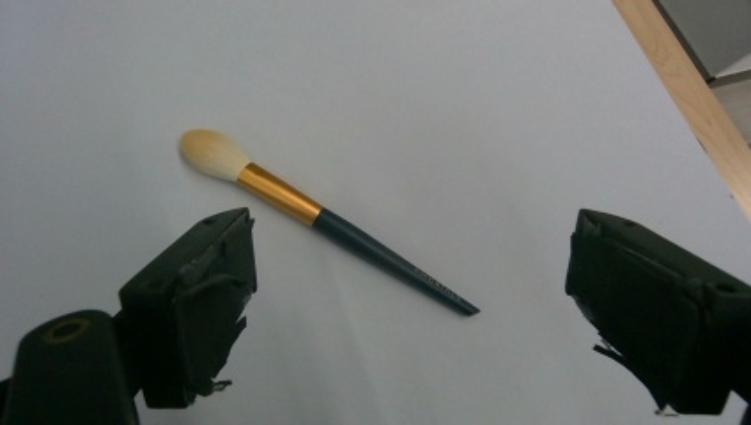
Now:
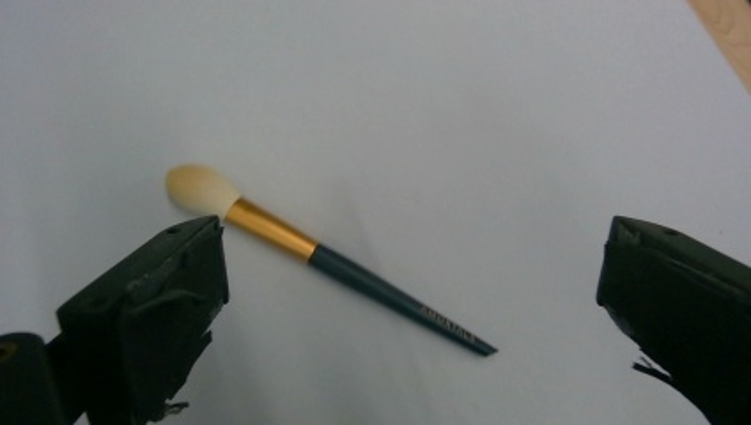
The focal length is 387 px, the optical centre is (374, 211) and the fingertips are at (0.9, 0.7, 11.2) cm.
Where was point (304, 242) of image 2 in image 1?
[310, 206]
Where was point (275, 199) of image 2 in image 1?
[281, 167]
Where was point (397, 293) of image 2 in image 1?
[393, 256]
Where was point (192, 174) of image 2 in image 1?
[207, 139]
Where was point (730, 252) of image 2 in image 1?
[673, 239]
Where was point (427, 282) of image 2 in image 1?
[418, 249]
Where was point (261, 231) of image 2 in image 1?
[269, 192]
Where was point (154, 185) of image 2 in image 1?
[167, 146]
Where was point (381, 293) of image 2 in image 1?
[378, 255]
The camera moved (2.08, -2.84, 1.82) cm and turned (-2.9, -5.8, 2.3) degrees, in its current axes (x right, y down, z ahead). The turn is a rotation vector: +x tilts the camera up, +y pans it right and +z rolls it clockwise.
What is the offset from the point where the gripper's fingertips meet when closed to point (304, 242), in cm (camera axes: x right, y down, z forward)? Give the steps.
Match in image 1: (310, 206)
Lens distortion: small
With the camera's turn undone = (310, 206) rotated by (2.9, 5.8, -2.3) degrees = (349, 188)
Shift in y = 188 - 242 = -54 px
Pixels from centre = 188 - 211 = -23 px
Depth = (focal length · move down - pixels from centre · move ahead) / shift = (387 · (-2.84) - (-23) · 1.82) / (-54) = (-1099.08 - (-41.86)) / (-54) = -1057.22 / (-54) = 19.6 cm
Right of the camera = (x - centre x) · depth / focal length = (304 - 374) · 19.6 / 387 = -3.5 cm
Down from the camera = (y - centre y) · depth / focal length = (242 - 211) · 19.6 / 387 = 1.6 cm
From the fingertips = (right, down, depth) - fingertips = (-3.5, 1.6, 19.6) - (0.9, 0.7, 11.2) = (-4.4, 0.9, 8.4) cm
Between the fingers? no
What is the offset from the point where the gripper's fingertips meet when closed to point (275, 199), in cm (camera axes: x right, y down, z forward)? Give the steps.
Match in image 1: (281, 167)
Lens distortion: small
With the camera's turn undone = (281, 167) rotated by (2.9, 5.8, -2.3) degrees = (319, 151)
Shift in y = 151 - 199 = -48 px
Pixels from centre = 151 - 211 = -60 px
Depth = (focal length · move down - pixels from centre · move ahead) / shift = (387 · (-2.84) - (-60) · 1.82) / (-48) = (-1099.08 - (-109.2)) / (-48) = -989.88 / (-48) = 20.6 cm
Right of the camera = (x - centre x) · depth / focal length = (275 - 374) · 20.6 / 387 = -5.3 cm
Down from the camera = (y - centre y) · depth / focal length = (199 - 211) · 20.6 / 387 = -0.6 cm
From the fingertips = (right, down, depth) - fingertips = (-5.3, -0.6, 20.6) - (0.9, 0.7, 11.2) = (-6.2, -1.3, 9.4) cm
Between the fingers? no
